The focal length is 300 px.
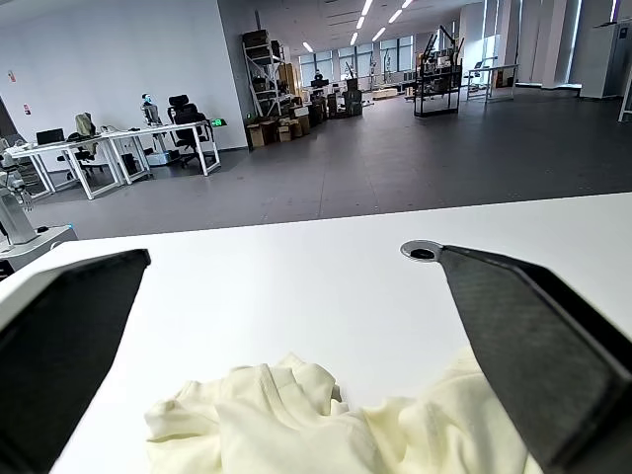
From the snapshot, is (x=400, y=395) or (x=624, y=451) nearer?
(x=624, y=451)

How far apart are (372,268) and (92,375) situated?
390 mm

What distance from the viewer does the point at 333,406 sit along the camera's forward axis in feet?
0.820

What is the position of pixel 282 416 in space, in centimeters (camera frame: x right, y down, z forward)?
(-2.9, 13.7, 24.9)

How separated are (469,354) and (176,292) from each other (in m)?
0.403

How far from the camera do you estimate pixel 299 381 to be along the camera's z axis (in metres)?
0.279

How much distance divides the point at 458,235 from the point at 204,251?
1.507ft

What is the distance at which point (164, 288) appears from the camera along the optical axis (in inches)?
18.64

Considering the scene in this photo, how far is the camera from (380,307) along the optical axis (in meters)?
0.362

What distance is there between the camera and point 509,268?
64mm

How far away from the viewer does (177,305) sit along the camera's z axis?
0.429 metres

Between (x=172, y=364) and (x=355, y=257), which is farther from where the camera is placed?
(x=355, y=257)

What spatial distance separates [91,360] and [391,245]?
456 millimetres

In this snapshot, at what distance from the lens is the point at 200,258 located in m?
0.554

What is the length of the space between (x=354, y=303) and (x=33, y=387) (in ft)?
1.109

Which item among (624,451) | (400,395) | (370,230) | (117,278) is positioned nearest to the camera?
(624,451)

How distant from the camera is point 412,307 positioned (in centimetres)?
35.4

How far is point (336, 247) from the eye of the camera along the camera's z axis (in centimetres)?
51.1

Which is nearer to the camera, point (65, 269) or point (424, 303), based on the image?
point (65, 269)

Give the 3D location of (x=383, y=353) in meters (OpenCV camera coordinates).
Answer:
(0.066, 0.102, 0.299)

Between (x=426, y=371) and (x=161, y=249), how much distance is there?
21.89 inches

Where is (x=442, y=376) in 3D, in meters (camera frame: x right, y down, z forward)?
(0.110, 0.111, 0.265)

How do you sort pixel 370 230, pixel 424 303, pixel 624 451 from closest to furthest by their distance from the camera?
1. pixel 624 451
2. pixel 424 303
3. pixel 370 230
